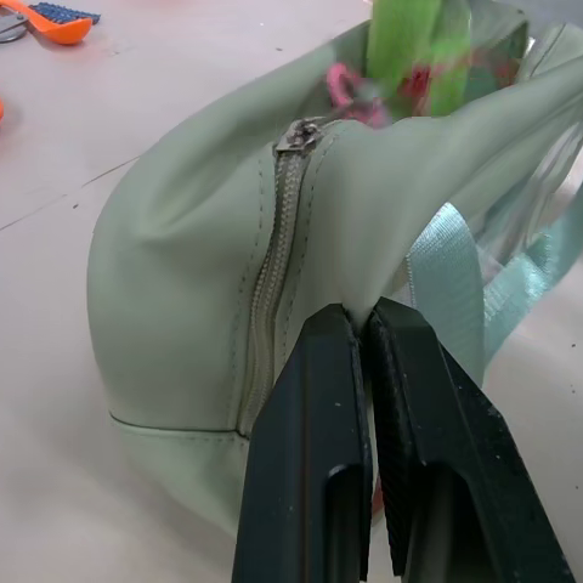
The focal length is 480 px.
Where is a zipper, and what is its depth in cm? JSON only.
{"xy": [294, 148], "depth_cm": 11.0}
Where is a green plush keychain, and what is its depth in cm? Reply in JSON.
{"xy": [418, 57], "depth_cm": 14.4}
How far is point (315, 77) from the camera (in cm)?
12.9
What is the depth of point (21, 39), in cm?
42.3
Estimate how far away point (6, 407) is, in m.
0.205
